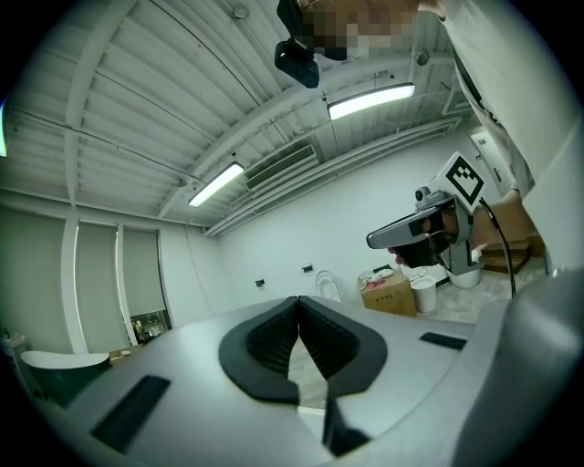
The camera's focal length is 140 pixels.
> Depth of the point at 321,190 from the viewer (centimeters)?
~249.7 cm
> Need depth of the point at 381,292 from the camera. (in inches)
~50.0 in
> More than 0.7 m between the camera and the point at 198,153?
Yes
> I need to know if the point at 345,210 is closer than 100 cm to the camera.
No
